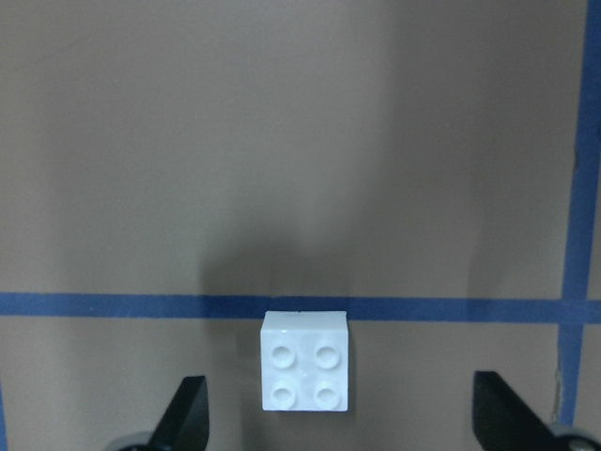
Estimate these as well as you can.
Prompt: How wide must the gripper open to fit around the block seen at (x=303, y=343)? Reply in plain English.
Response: The block seen at (x=303, y=343) measures 3.1 cm across.

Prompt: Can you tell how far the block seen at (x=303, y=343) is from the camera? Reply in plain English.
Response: The scene depth at the block seen at (x=303, y=343) is 15.7 cm.

